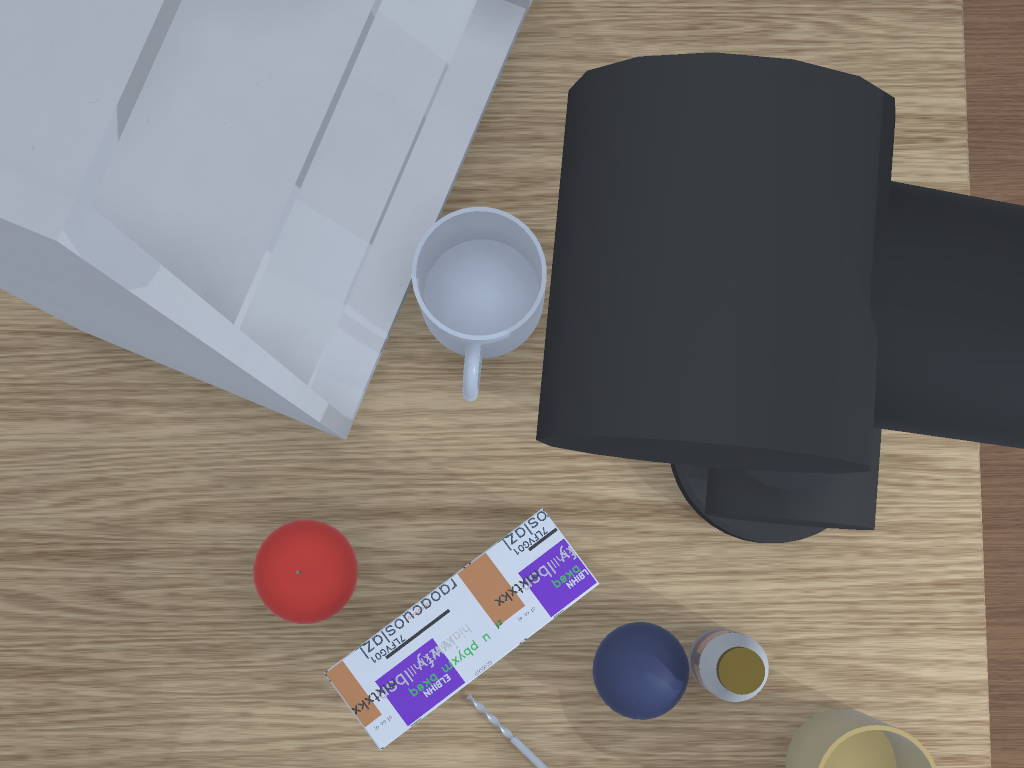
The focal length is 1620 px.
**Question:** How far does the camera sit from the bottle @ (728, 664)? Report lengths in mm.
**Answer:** 1045 millimetres.

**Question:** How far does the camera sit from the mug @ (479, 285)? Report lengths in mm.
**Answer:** 1178 millimetres.

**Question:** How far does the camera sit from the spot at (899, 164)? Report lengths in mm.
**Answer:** 1191 millimetres.

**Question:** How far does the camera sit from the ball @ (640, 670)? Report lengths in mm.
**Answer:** 1087 millimetres.

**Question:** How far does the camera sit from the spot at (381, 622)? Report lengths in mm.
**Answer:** 1156 millimetres.

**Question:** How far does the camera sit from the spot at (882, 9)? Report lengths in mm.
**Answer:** 1204 millimetres.

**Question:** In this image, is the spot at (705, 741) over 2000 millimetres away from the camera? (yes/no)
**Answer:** No.

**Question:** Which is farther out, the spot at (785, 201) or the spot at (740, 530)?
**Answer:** The spot at (740, 530).

